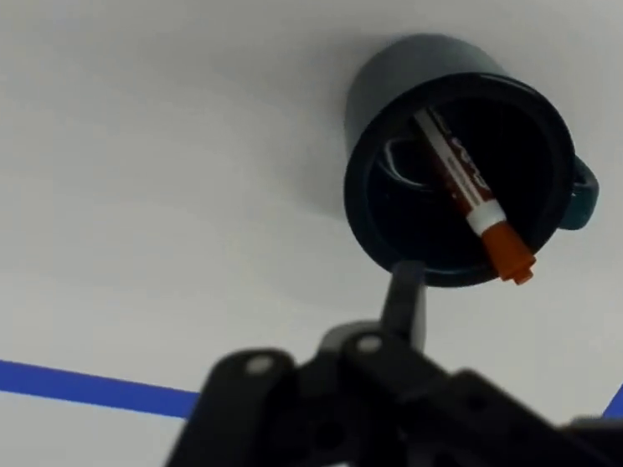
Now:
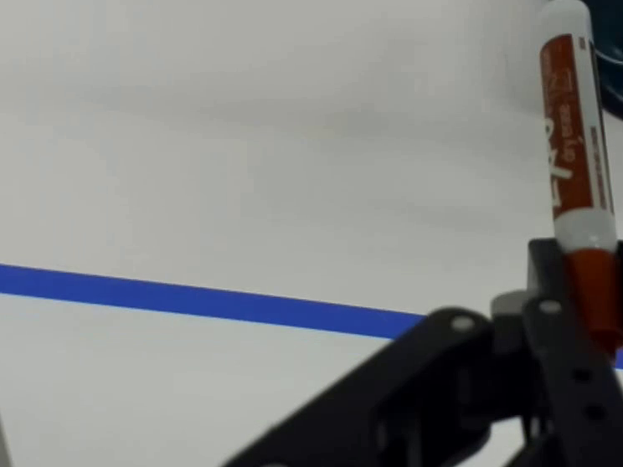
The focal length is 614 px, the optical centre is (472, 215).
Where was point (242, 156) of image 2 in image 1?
out of view
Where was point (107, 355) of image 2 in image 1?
out of view
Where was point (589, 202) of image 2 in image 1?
moved
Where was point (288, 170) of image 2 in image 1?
[30, 226]
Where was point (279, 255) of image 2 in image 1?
[1, 314]
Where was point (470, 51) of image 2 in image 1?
[275, 144]
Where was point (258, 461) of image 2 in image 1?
on the gripper
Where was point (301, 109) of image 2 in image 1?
[60, 165]
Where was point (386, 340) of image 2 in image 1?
[126, 410]
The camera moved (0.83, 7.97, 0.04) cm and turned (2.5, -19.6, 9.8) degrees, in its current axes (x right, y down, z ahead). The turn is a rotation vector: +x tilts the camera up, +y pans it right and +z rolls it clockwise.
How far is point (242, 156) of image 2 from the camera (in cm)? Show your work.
In image 1: out of view, so can't triangulate
Estimated depth: about 38.1 cm
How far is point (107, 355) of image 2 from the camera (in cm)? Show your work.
In image 1: out of view, so can't triangulate
Estimated depth: about 44.7 cm
